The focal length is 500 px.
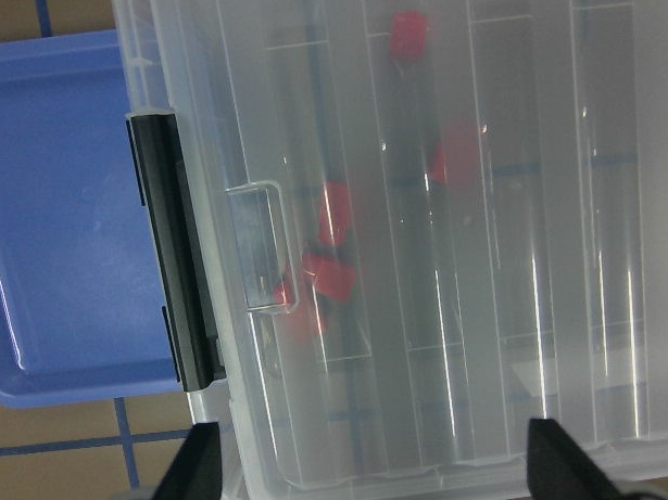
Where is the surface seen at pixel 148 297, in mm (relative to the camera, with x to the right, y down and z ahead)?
(-183, 47, 497)

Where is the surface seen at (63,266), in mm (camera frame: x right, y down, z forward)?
(-263, 16, 489)

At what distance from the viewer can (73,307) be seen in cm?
49.7

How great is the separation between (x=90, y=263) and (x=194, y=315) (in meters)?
0.231

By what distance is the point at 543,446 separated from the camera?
13.4 centimetres

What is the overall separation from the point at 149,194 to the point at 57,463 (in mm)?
391

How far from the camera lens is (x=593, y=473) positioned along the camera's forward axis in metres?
0.113

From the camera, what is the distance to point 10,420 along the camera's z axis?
1.701 ft

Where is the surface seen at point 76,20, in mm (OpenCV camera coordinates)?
(-230, -206, 447)

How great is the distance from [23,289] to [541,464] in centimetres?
50.7

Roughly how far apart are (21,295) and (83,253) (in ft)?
0.253

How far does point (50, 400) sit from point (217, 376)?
0.281 metres

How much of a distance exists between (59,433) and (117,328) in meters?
0.135

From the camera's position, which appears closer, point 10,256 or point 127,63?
point 127,63

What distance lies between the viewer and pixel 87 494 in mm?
538

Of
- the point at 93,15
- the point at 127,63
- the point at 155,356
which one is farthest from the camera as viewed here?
the point at 155,356

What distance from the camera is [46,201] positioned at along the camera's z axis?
18.75 inches

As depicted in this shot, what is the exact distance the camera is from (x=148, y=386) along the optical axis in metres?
0.495

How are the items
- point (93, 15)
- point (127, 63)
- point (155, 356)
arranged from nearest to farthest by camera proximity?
point (127, 63) < point (93, 15) < point (155, 356)

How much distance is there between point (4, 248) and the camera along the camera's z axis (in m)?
0.484

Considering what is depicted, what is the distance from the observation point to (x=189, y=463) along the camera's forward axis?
4.80 inches

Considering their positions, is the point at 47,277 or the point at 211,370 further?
the point at 47,277

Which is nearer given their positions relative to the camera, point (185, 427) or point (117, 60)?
point (117, 60)
